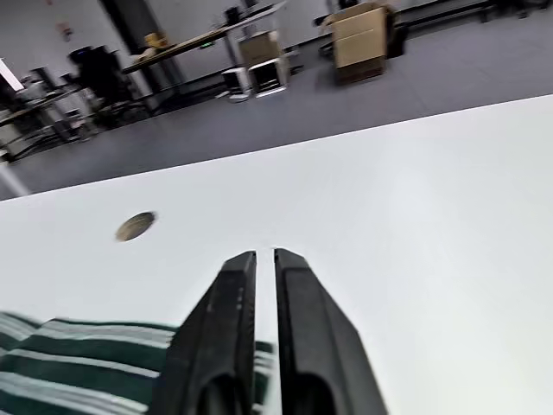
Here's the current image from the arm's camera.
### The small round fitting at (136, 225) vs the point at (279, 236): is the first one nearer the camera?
No.

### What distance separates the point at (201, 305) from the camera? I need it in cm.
Estimated at 6.8 cm.

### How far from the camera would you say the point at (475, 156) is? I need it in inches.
It's roughly 9.5 in from the lens.

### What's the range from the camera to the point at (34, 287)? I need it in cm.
The depth is 30.0 cm.

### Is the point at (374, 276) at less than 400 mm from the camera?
Yes.

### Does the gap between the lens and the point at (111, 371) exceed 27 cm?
No.

